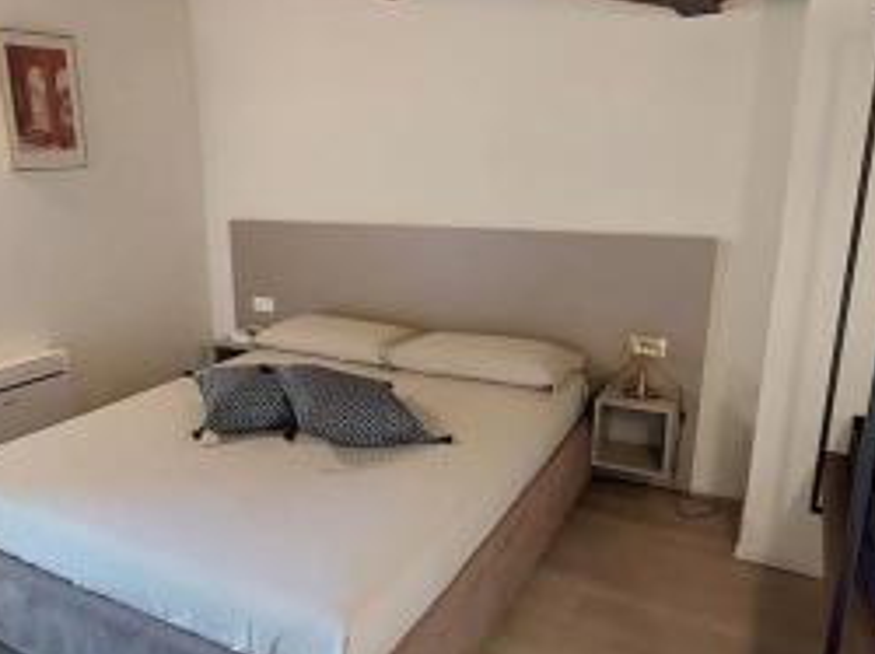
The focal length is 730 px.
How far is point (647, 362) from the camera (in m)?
3.025
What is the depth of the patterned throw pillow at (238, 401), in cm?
256.8
